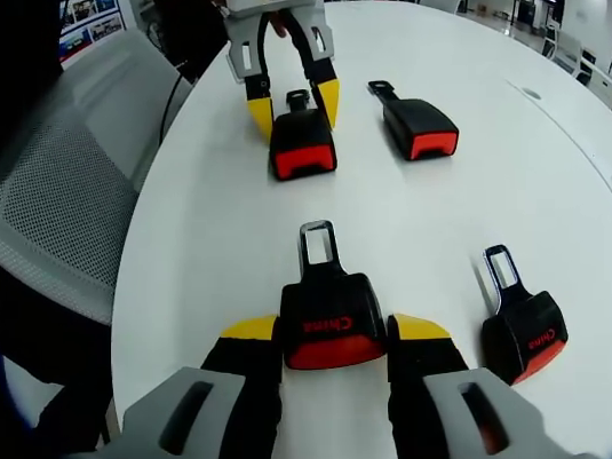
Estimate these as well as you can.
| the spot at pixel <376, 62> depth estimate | 0.315m |
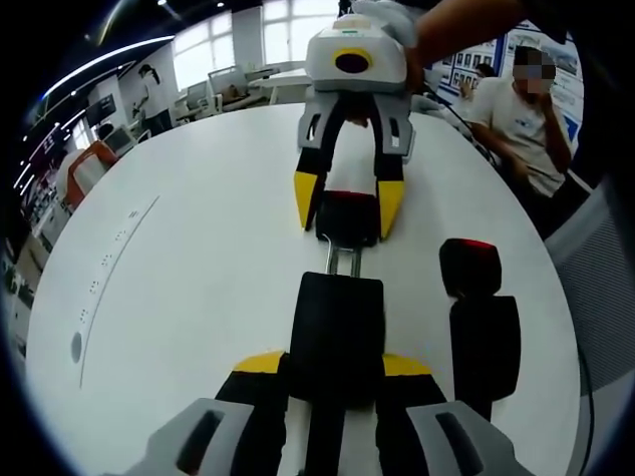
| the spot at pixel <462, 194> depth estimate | 0.230m |
